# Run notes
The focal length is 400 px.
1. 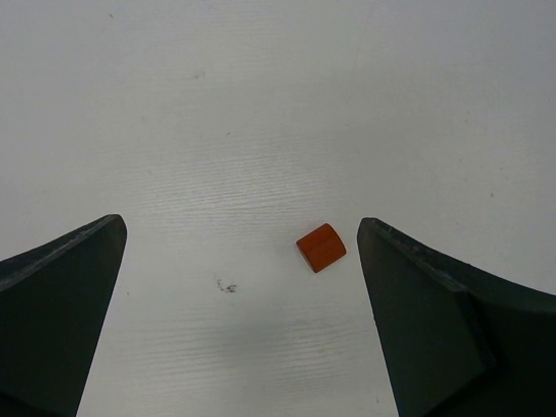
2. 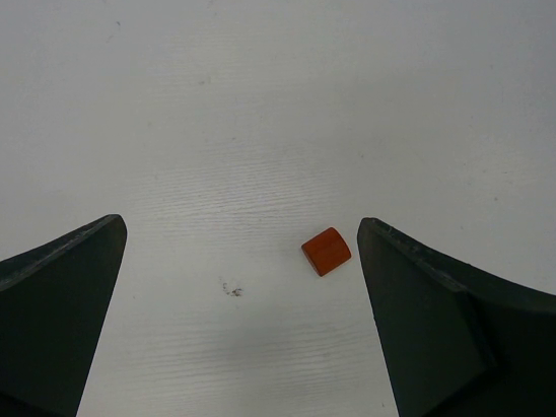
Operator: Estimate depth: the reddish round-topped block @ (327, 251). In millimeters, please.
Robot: ~308 mm
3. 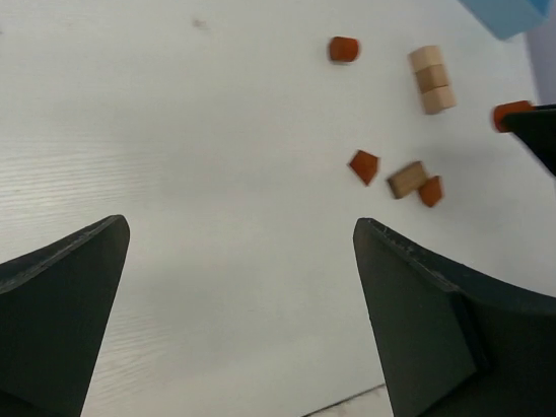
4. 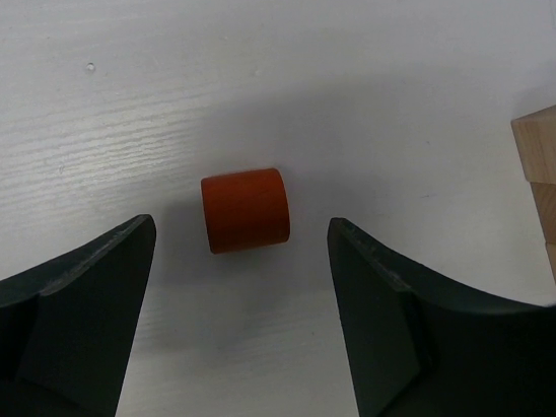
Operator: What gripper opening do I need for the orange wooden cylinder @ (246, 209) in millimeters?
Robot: ~30 mm
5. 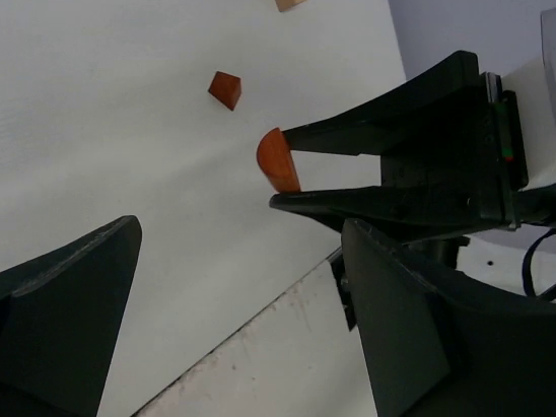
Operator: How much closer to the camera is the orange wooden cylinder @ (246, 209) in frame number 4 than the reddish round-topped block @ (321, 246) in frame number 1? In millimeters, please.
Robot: 167 mm
